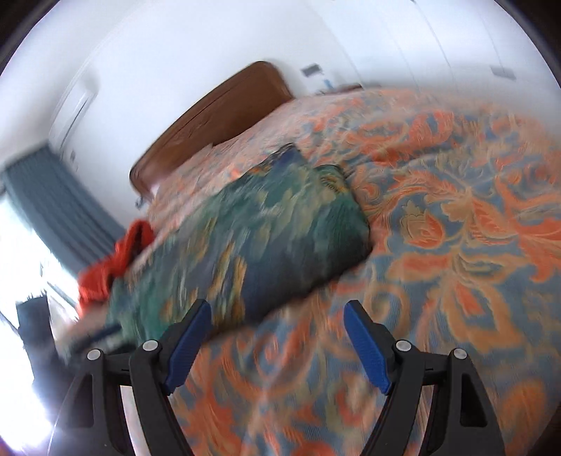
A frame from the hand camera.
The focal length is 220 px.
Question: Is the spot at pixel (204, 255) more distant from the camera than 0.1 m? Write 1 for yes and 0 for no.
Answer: 1

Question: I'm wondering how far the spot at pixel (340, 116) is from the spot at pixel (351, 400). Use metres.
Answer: The distance from the spot at pixel (351, 400) to the spot at pixel (340, 116) is 0.534 m.

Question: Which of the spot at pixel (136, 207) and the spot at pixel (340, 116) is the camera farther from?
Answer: Of the spot at pixel (136, 207) and the spot at pixel (340, 116), the camera is farther from the spot at pixel (136, 207).

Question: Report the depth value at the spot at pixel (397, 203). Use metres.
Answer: The depth at the spot at pixel (397, 203) is 0.183 m.

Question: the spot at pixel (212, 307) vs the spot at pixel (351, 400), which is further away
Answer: Given the spot at pixel (212, 307) and the spot at pixel (351, 400), the farther one from the lens is the spot at pixel (212, 307).

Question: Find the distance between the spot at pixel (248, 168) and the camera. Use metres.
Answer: In this image, the depth of the spot at pixel (248, 168) is roughly 0.600 m.

